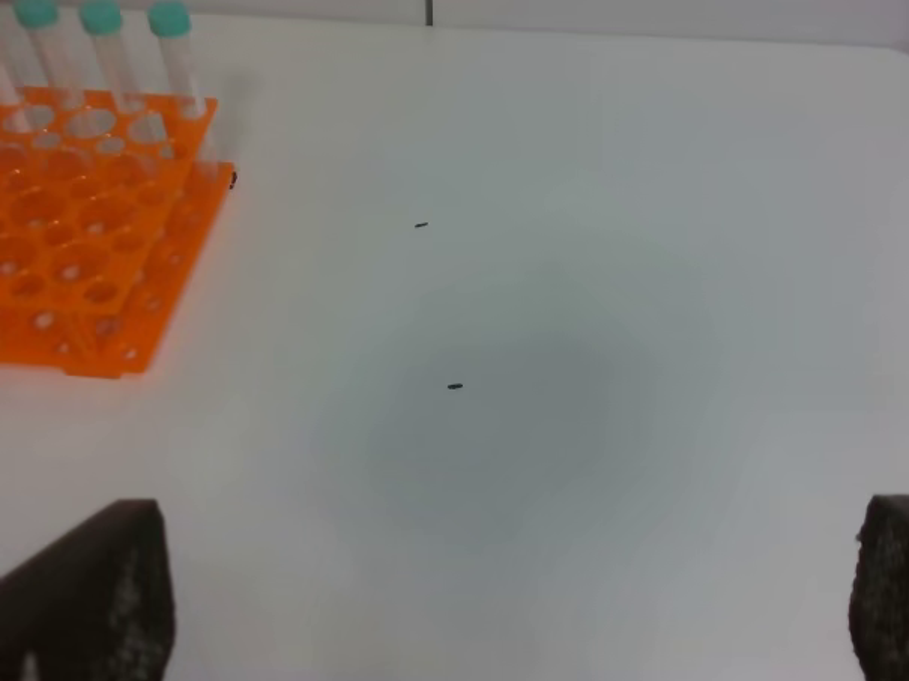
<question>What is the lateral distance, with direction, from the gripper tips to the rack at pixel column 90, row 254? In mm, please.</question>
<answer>Something like 196mm left.</answer>
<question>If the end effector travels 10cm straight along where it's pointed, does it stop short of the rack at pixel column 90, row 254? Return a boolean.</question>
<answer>true</answer>
